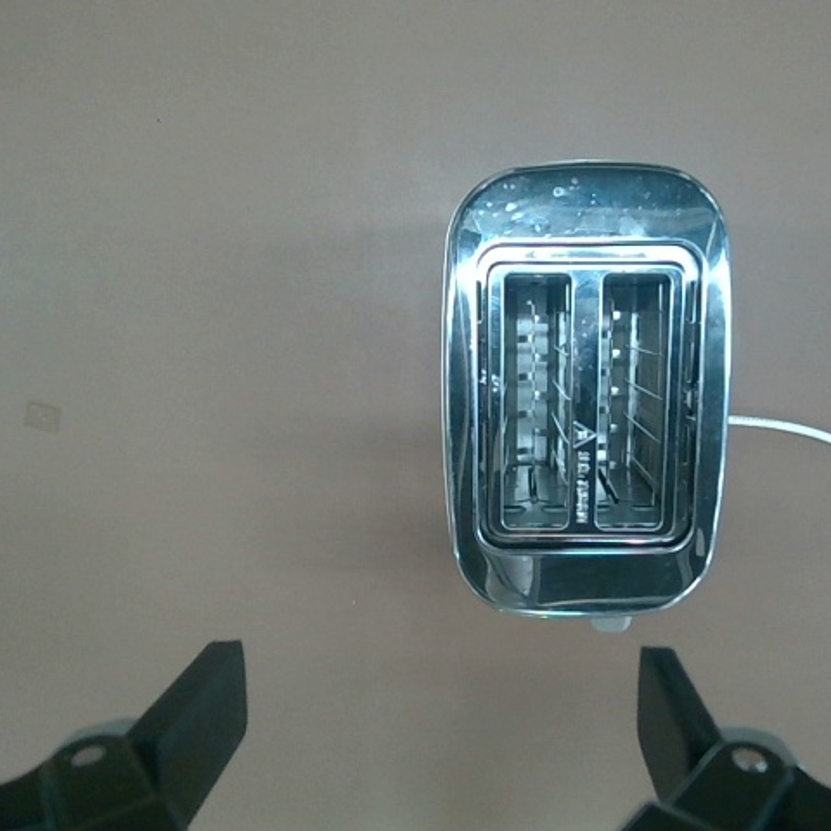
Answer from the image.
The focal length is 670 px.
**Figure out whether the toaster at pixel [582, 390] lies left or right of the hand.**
Right

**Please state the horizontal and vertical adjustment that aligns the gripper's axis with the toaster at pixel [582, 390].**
6.1cm to the right / 5.1cm up

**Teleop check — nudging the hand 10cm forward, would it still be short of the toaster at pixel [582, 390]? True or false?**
True

